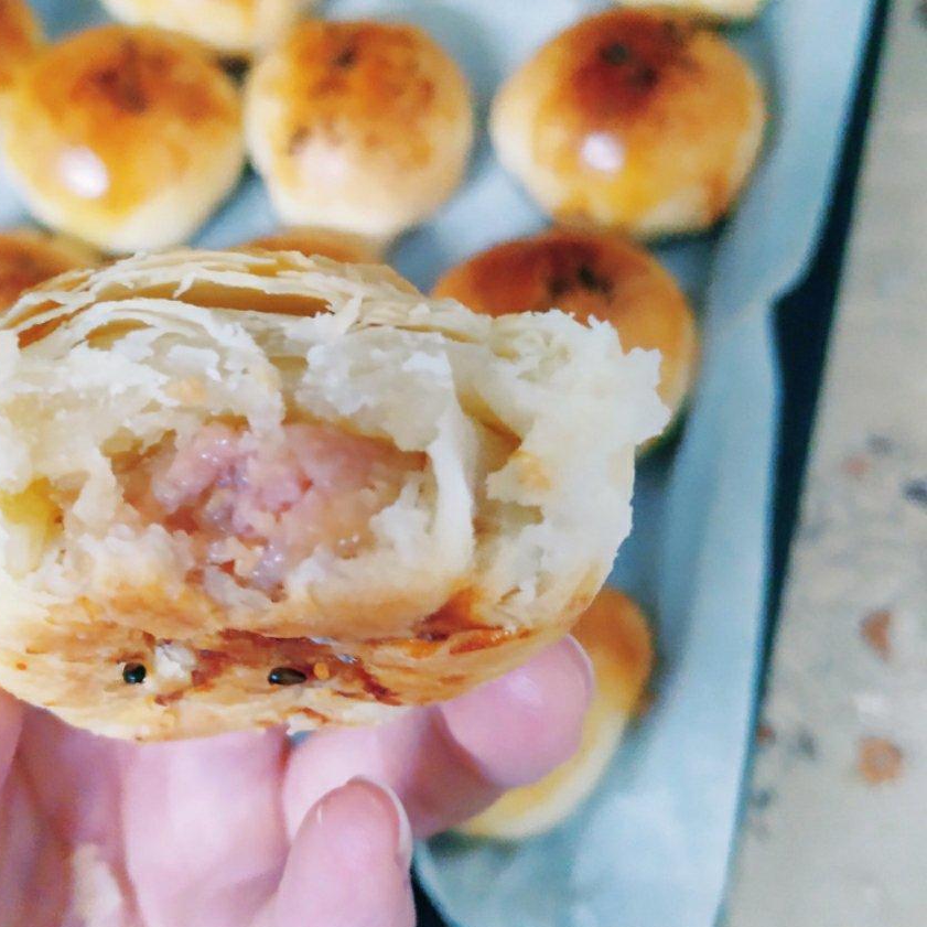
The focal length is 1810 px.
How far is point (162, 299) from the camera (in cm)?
14.4
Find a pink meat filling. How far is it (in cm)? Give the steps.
Position in the image: (270, 495)
Edge pixels: (130, 498), (400, 488)
Span in pixels = √((400 - 130)² + (498 - 488)²) = 270 px
True span ≈ 2.2 cm
Depth = focal length × true span / span in pixels = 1810 × 2.2 / 270 = 14.7 cm
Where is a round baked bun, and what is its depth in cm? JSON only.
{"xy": [263, 491], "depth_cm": 14.5}
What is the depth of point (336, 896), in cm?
16.9
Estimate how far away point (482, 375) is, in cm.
14.5
